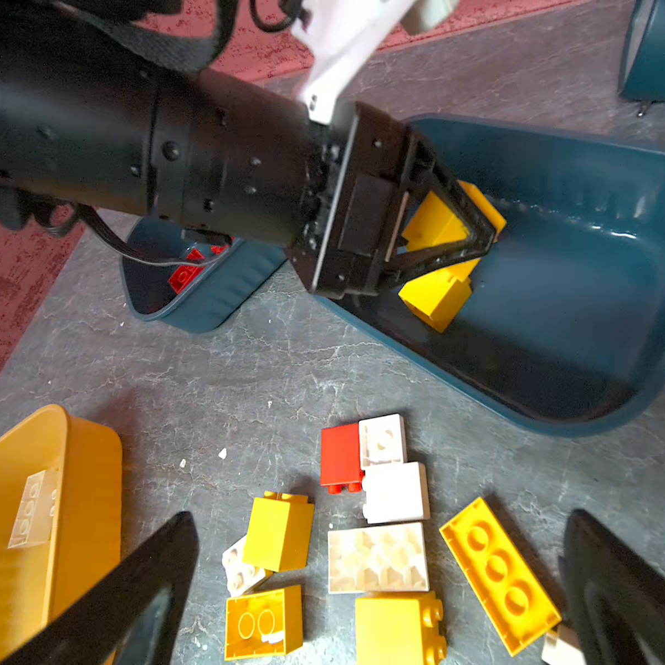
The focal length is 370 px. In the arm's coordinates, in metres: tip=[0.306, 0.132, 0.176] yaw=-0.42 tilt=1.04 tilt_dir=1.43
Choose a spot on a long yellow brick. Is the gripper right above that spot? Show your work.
Long yellow brick: at (499, 570)
Where the gripper would land: (482, 539)
Offset right in the image ≈ 0.007 m
Offset up in the image ≈ -0.015 m
Image right, in the arm's axes = (cos(yaw), sin(yaw)) = (cos(-0.42), sin(-0.42)) = (0.913, -0.408)
Image up, in the arm's axes = (-sin(yaw), cos(yaw)) = (0.408, 0.913)
Move = offset right · image right + offset up · image up = 0.007 · (0.913, -0.408) + (-0.015) · (0.408, 0.913) = (0.000, -0.017) m
New position = tip + move = (0.306, 0.132) + (0.000, -0.017) = (0.306, 0.115) m
Length of the move = √(0.000² + (-0.017)²) = 0.017 m
Lined up (within 0.02 m)? 0.017 < 0.02, so yes
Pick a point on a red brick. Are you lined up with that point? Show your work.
Red brick: at (341, 457)
Where the gripper would land: (482, 539)
Offset right in the image ≈ -0.091 m
Offset up in the image ≈ 0.050 m
Image right, in the arm's axes = (cos(yaw), sin(yaw)) = (cos(-0.42), sin(-0.42)) = (0.913, -0.408)
Image up, in the arm's axes = (-sin(yaw), cos(yaw)) = (0.408, 0.913)
Move = offset right · image right + offset up · image up = -0.091 · (0.913, -0.408) + 0.050 · (0.408, 0.913) = (-0.063, 0.083) m
New position = tip + move = (0.306, 0.132) + (-0.063, 0.083) = (0.243, 0.215) m
Length of the move = √((-0.063)² + 0.083²) = 0.104 m
Lined up (within 0.02 m)? 0.104 ≥ 0.02, so no
